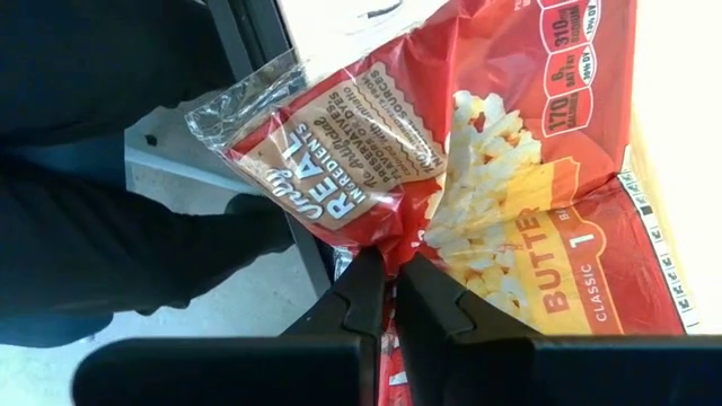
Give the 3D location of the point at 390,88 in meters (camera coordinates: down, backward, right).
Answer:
(-0.027, -0.088, 0.008)

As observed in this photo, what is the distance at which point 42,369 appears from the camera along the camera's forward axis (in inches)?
35.42

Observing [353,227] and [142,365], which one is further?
[353,227]

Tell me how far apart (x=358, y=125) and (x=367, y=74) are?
12 mm

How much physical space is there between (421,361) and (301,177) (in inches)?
1.95

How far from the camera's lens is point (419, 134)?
0.296ft

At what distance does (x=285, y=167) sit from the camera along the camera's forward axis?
0.090m

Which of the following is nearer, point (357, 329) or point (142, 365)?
point (142, 365)

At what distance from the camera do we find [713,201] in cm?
12.1

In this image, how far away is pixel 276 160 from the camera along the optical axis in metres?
0.089

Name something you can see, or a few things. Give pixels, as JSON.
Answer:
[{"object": "red butter-popcorn bag", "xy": [530, 214]}]

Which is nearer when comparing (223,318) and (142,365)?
(142,365)

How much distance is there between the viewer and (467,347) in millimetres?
54

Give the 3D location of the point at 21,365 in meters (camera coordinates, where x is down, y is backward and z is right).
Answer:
(0.409, -0.896, -0.827)

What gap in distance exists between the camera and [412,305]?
0.080 metres

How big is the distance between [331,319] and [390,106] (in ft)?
0.169

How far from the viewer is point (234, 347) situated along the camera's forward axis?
0.110ft
